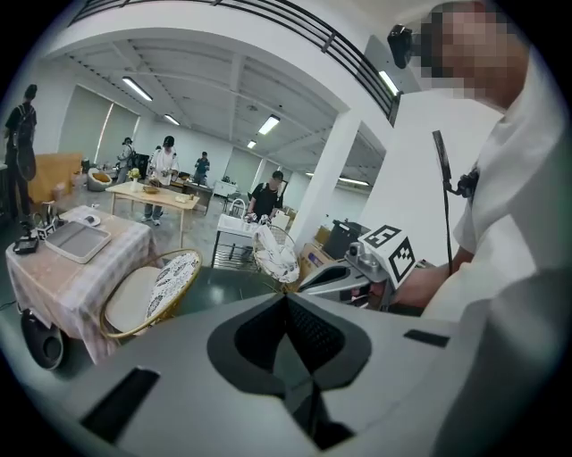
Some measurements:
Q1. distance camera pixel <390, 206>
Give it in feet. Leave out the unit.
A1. 5.2

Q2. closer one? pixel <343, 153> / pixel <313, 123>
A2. pixel <343, 153>

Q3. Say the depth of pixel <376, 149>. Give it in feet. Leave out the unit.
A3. 6.0

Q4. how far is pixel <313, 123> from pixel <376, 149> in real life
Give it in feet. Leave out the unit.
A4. 4.4

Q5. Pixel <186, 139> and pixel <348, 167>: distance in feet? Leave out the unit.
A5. 20.8

